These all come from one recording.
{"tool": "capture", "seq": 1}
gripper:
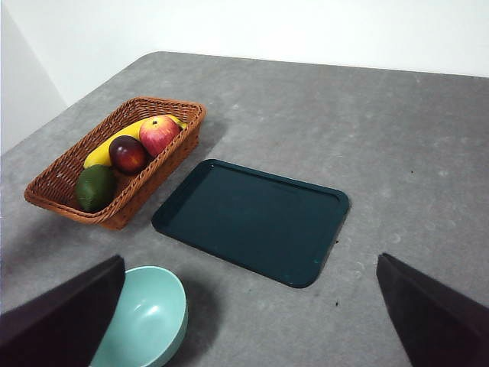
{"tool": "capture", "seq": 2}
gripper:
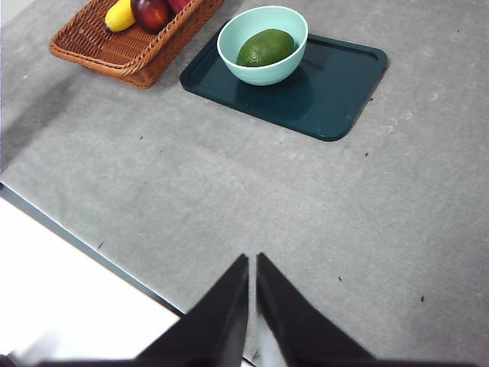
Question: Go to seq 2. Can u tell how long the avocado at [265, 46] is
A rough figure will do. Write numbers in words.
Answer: Three inches.

